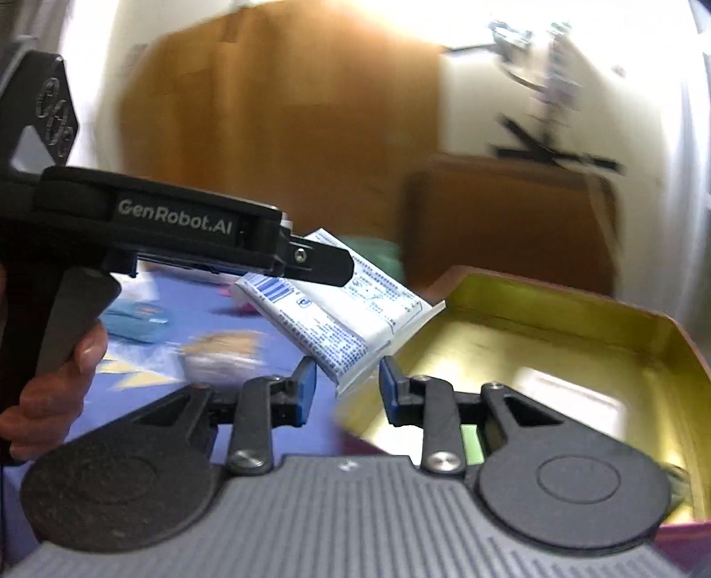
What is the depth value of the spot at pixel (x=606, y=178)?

39.3 centimeters.

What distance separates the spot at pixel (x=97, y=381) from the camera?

25.9 centimeters.

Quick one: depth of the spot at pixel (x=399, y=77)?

45.5 centimeters.

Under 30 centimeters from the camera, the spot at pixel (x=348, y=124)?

No.

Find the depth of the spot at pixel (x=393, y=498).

4.7 centimeters.

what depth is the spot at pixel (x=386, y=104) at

47.7 centimeters.

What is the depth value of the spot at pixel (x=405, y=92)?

46.2 centimeters.

